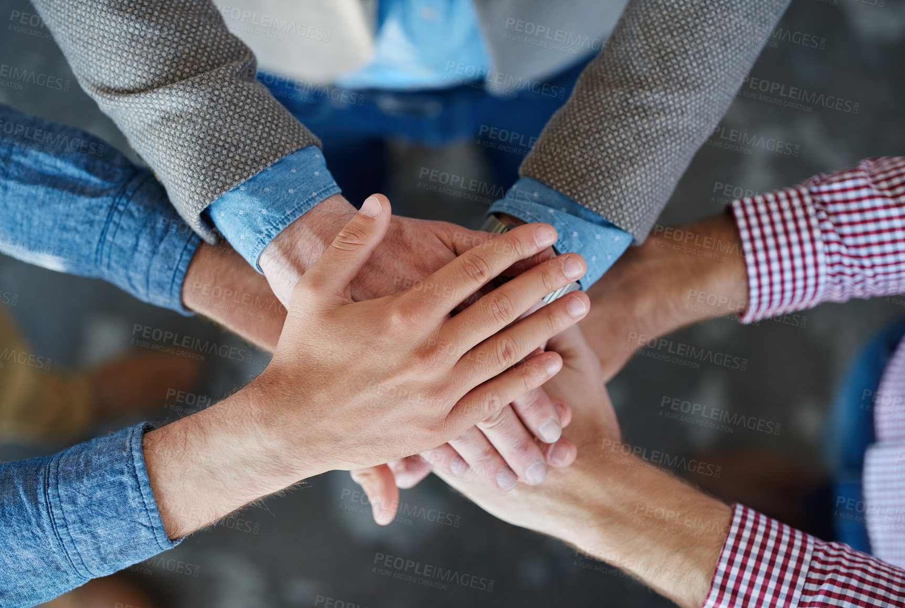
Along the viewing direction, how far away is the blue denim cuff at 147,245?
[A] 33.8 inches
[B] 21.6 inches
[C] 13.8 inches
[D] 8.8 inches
B
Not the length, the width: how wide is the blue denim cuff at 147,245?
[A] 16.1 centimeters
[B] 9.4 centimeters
B
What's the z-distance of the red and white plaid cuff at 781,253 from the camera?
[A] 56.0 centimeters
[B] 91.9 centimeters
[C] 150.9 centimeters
A
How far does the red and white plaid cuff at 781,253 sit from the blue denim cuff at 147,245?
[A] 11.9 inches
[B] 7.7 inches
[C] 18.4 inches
C
